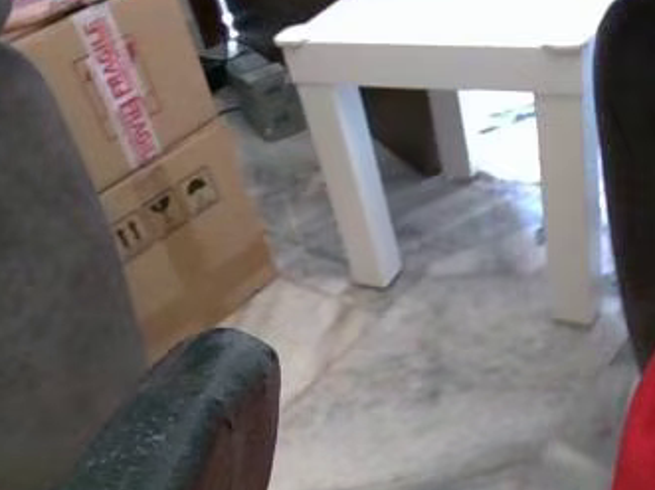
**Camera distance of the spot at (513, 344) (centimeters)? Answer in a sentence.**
The camera is separated from the spot at (513, 344) by 91.1 cm.

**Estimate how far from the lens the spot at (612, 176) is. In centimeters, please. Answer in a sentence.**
The spot at (612, 176) sits 50.2 cm from the camera.

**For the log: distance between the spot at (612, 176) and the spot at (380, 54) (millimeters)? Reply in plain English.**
Straight-line distance, the spot at (612, 176) to the spot at (380, 54): 393 mm.

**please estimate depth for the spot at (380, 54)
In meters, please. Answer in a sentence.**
Measured from the camera, the spot at (380, 54) is 0.842 m away.

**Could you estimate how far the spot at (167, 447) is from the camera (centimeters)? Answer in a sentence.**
The spot at (167, 447) sits 7.0 cm from the camera.

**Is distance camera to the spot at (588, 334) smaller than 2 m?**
Yes

